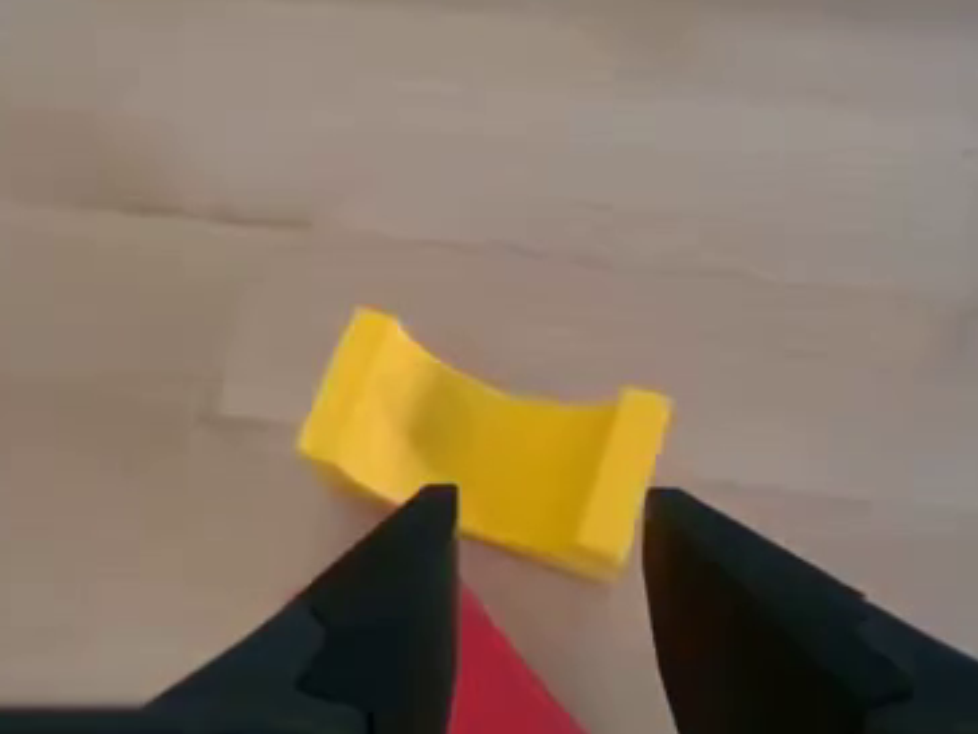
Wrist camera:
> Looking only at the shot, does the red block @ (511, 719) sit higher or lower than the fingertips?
In the shot, the red block @ (511, 719) appears lower than the fingertips.
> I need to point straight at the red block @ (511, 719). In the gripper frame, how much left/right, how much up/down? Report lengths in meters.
It's 0.006m to the left and 0.054m down.
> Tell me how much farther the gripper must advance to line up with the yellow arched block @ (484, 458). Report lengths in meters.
0.057m in the pointing direction.
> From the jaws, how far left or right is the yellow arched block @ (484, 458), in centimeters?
I'd say 1.0cm to the left.
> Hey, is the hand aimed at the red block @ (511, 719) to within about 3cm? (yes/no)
no
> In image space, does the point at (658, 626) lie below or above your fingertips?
In the 2D image, the point at (658, 626) is below the fingertips.
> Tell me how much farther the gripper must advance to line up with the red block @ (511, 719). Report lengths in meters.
It's 0.024m.
